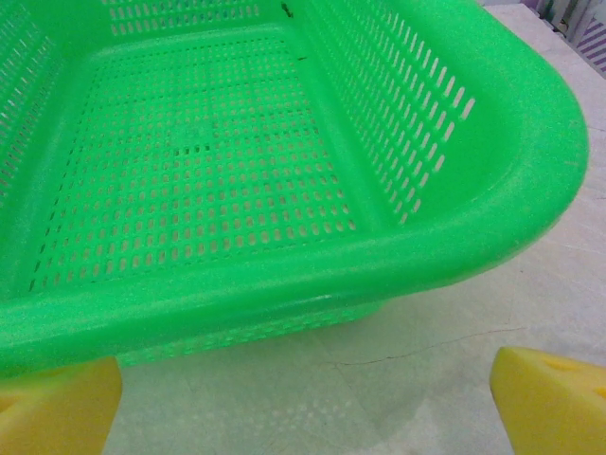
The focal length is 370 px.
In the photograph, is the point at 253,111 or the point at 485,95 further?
the point at 253,111

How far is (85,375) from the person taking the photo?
0.267ft

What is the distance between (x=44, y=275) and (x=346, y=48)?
219mm

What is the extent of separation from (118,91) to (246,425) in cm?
27.2

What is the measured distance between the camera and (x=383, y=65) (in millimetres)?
190

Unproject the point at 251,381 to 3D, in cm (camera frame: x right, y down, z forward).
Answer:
(-2.0, 6.4, 15.5)

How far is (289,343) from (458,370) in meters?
0.07

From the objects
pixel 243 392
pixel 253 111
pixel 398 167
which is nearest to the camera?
pixel 243 392

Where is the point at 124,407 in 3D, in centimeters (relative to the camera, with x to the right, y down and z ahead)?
(-7.1, 7.3, 15.1)

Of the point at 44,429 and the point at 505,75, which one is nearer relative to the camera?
the point at 44,429

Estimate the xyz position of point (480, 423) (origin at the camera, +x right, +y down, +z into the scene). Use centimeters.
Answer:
(6.9, 7.4, 14.0)

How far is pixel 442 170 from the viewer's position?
5.72 inches

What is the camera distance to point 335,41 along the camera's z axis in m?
0.26

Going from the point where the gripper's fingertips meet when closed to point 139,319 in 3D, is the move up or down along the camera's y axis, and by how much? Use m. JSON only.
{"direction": "up", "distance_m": 0.018}

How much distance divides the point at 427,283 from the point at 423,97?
10.7 cm

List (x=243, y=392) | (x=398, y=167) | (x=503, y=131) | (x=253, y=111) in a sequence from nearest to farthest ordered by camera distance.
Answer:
(x=503, y=131) < (x=243, y=392) < (x=398, y=167) < (x=253, y=111)

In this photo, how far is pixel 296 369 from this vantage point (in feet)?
0.52

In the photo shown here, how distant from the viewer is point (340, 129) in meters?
0.24

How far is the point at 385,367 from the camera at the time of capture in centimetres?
15.5

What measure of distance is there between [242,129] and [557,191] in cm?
20.7

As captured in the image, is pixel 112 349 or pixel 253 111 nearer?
pixel 112 349

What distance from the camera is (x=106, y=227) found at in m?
0.21

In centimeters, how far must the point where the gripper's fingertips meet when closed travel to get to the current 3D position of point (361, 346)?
7.5

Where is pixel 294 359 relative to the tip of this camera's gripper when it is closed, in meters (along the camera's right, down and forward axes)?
(-0.003, 0.021, 0.067)

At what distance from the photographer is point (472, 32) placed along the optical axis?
0.13 metres

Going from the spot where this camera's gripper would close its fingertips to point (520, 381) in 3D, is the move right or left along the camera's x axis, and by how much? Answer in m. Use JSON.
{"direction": "right", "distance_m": 0.048}
